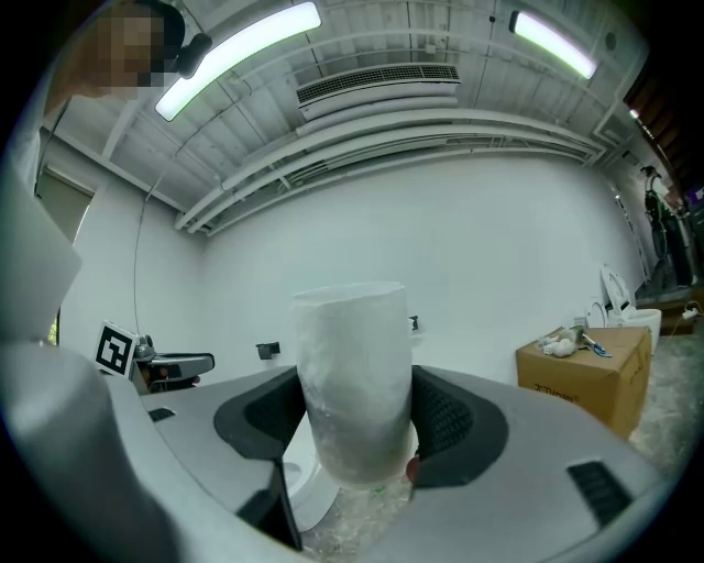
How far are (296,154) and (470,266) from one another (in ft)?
6.111

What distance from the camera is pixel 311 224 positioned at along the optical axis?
4.946 ft

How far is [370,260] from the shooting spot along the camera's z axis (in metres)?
1.323

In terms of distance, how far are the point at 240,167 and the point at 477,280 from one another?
2.370m

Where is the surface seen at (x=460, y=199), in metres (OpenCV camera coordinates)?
(0.953, -0.744, 1.259)

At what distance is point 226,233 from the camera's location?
1786mm

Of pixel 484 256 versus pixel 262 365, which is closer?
pixel 484 256

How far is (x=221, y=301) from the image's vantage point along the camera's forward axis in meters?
1.594

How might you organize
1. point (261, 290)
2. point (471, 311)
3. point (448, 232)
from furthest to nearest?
point (261, 290) > point (448, 232) > point (471, 311)

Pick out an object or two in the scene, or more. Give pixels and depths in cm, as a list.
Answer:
- new roll (352, 375): 7.8 cm

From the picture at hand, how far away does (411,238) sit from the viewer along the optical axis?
128.5 centimetres

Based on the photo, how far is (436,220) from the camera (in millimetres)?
1269

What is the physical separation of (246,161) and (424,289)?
81.46 inches

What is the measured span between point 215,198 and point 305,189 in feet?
3.048

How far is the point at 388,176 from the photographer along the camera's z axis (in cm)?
144.5

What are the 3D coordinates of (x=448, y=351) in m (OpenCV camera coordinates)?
(0.685, 0.507, 1.070)

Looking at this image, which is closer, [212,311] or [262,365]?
[262,365]

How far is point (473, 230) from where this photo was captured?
118.7cm
